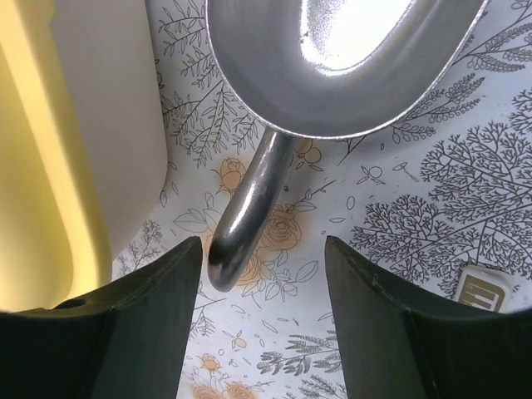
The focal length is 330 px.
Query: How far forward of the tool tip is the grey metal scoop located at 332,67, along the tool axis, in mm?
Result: about 48 mm
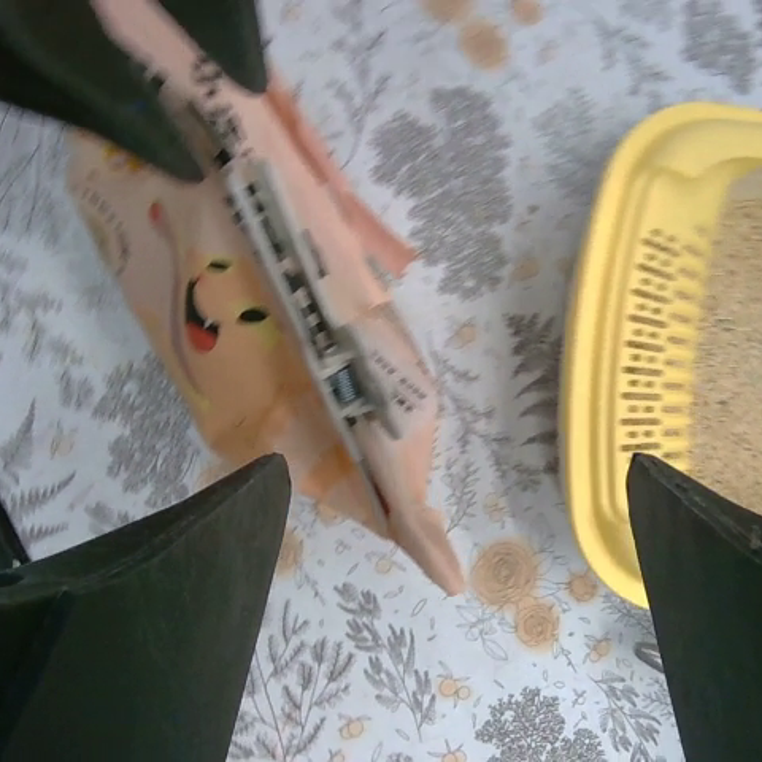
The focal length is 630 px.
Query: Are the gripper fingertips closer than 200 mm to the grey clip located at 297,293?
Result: yes
